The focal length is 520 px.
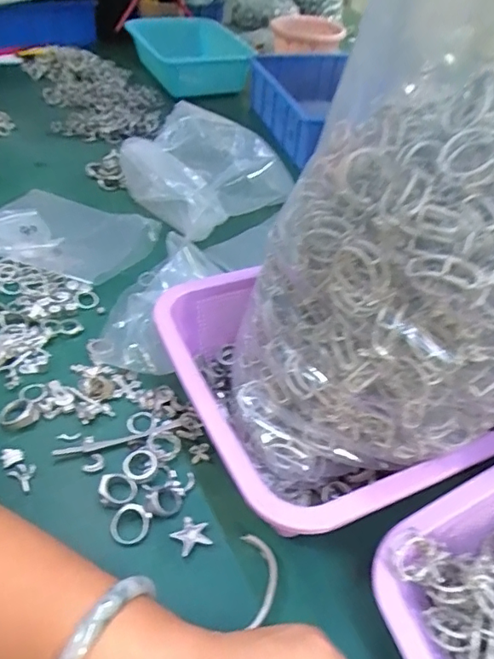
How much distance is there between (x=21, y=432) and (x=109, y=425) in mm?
64

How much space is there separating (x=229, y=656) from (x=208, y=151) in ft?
1.92

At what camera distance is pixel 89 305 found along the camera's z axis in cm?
50.7

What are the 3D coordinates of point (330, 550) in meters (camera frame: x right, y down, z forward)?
(0.055, 0.146, 0.340)

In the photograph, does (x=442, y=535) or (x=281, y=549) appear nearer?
(x=442, y=535)

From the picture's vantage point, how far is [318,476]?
0.34 metres

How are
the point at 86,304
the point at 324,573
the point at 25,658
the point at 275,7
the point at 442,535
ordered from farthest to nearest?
1. the point at 275,7
2. the point at 86,304
3. the point at 324,573
4. the point at 442,535
5. the point at 25,658

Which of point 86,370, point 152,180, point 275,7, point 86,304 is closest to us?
point 86,370

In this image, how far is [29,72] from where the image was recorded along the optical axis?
0.94m

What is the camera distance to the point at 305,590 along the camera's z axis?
33.6 cm

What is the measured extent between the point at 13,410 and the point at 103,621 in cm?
21.0

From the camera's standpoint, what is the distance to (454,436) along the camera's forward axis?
1.003 ft

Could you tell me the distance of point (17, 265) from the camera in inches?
20.63

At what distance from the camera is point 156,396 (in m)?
0.42

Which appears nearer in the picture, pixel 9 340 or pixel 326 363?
pixel 326 363

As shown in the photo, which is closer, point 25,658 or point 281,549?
point 25,658

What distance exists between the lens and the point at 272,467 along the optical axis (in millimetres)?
326

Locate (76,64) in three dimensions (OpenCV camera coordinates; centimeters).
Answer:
(-31.1, -48.3, 93.8)

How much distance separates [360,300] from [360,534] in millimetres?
175

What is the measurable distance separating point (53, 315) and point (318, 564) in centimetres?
31.5

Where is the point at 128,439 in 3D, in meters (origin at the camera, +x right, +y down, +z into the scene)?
(-0.090, 0.084, 0.390)

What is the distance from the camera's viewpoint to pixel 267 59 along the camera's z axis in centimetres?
88.2

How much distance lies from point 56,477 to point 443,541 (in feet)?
0.85
